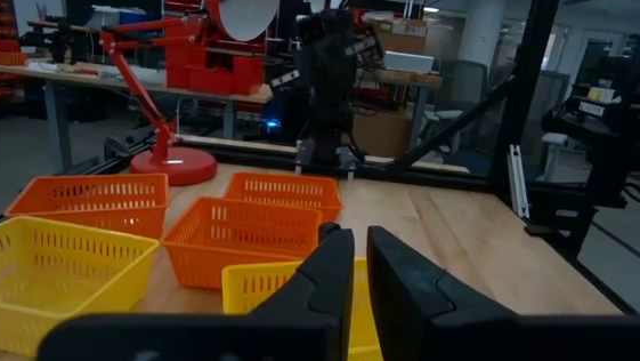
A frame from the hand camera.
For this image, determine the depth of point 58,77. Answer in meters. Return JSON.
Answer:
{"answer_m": 2.108}
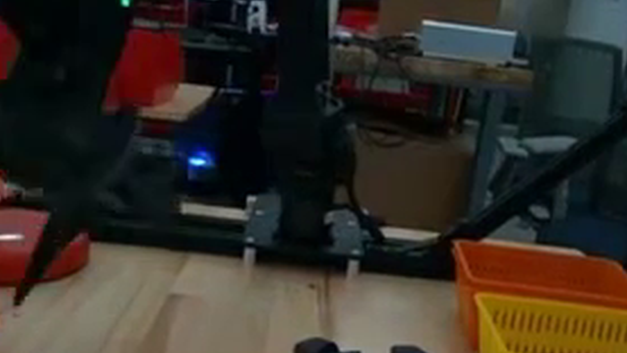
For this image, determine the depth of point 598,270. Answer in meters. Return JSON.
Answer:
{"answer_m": 0.660}
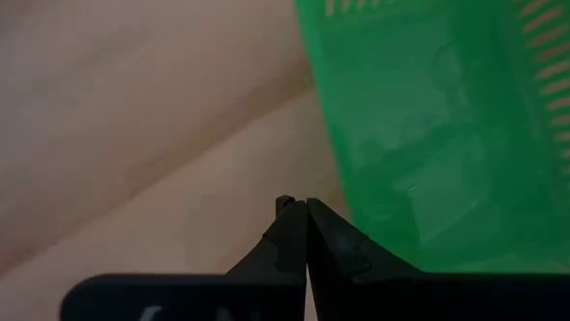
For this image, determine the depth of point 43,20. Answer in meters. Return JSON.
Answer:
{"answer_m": 0.140}
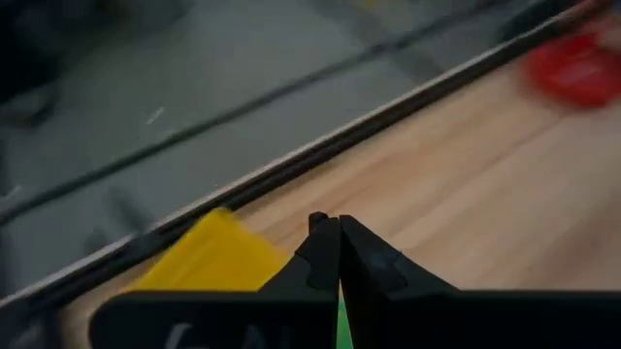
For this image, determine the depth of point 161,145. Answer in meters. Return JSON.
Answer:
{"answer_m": 1.462}
